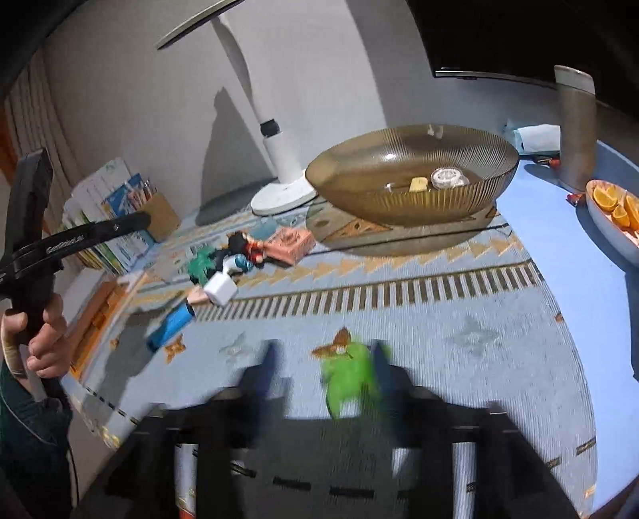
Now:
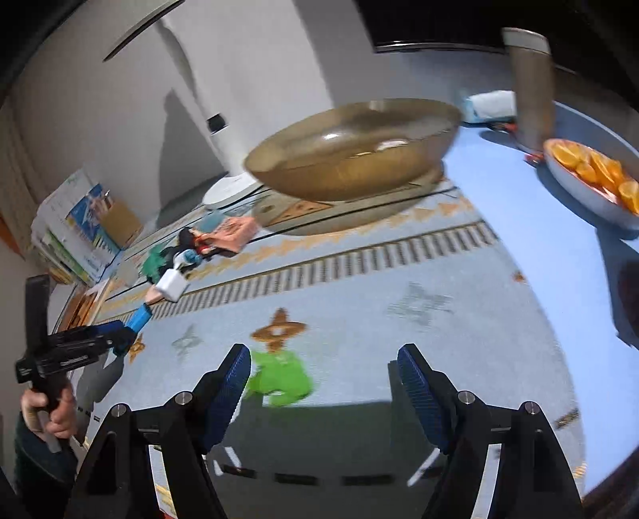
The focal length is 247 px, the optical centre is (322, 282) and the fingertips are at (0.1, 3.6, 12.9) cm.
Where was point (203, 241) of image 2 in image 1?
[258, 249]
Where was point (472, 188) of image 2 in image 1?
[521, 226]
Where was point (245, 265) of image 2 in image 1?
[302, 279]
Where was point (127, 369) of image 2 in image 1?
[164, 368]
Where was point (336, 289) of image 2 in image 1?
[398, 315]
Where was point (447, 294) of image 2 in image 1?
[499, 330]
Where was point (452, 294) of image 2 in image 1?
[503, 330]
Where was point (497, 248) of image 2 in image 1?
[542, 289]
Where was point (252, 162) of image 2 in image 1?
[311, 173]
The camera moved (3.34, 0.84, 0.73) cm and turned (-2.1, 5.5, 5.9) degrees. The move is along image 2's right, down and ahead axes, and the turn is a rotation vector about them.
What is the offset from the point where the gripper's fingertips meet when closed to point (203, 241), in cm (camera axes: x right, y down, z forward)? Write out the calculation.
Match in image 1: (258, 249)
Lens distortion: too large to triangulate
Depth ≈ 26.9 cm
Right of the camera ≈ -14.2 cm
Down from the camera ≈ -5.0 cm
Offset = (right, down, depth) − fingertips = (-14.2, -5.0, 26.9) − (0.1, 3.6, 12.9) = (-14.3, -8.6, 14.0) cm
Between the fingers? no
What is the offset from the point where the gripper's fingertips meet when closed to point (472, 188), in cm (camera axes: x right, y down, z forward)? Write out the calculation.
Match in image 1: (521, 226)
Lens distortion: too large to triangulate
Depth ≈ 21.0 cm
Right of the camera ≈ 15.8 cm
Down from the camera ≈ -9.9 cm
Offset = (right, down, depth) − fingertips = (15.8, -9.9, 21.0) − (0.1, 3.6, 12.9) = (15.7, -13.5, 8.1) cm
Between the fingers? no
